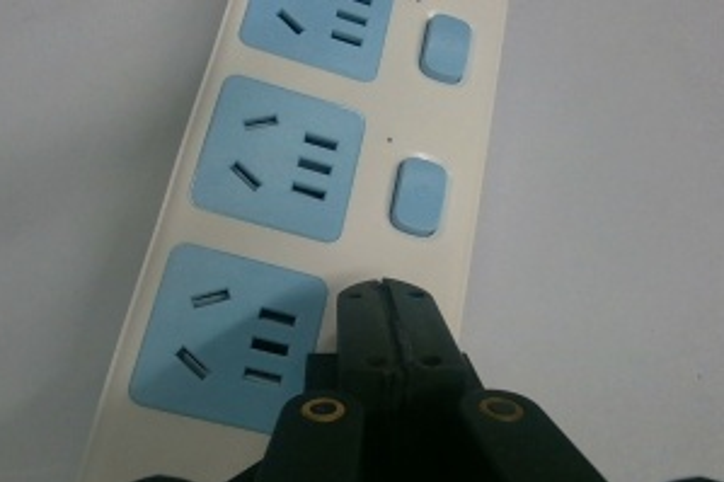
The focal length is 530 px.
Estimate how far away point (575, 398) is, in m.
0.152
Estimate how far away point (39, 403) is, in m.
0.127
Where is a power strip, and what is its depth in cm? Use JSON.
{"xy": [267, 182], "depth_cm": 11.9}
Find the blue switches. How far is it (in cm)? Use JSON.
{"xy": [422, 192], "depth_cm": 12.3}
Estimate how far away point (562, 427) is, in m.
0.149
